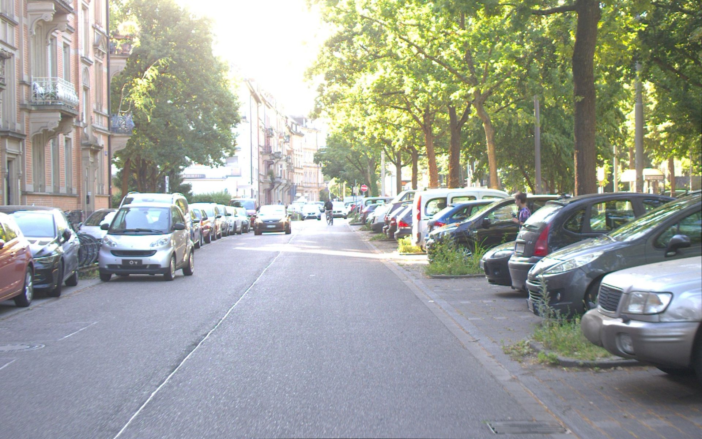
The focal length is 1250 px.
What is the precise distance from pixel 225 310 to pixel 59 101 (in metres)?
26.1

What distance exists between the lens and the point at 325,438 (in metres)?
8.09

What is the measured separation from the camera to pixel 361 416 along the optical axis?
29.5 feet

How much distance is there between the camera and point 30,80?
135ft

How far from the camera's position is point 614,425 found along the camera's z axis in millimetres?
8400

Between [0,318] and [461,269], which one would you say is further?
[461,269]

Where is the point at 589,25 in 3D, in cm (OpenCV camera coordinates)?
(576, -450, 2996)

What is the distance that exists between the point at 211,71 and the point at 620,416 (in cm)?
6250

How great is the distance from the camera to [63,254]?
802 inches

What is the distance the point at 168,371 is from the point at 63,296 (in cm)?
986

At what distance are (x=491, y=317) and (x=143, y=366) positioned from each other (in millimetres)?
5598

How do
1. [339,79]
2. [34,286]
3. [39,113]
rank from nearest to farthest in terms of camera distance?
[34,286] < [39,113] < [339,79]

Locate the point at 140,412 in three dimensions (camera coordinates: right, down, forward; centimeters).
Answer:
(-151, 142, 908)

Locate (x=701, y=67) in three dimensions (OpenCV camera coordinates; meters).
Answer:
(10.35, -4.31, 36.74)

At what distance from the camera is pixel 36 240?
1888 cm

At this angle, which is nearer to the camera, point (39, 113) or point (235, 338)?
point (235, 338)

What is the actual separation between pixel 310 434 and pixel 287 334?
611 cm

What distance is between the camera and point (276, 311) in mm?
17554

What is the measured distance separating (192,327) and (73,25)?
31124mm

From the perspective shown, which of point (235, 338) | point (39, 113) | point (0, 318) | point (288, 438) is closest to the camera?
point (288, 438)

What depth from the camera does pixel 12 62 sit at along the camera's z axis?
35.1 metres

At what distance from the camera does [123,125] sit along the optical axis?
2287 inches

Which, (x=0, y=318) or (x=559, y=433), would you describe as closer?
(x=559, y=433)
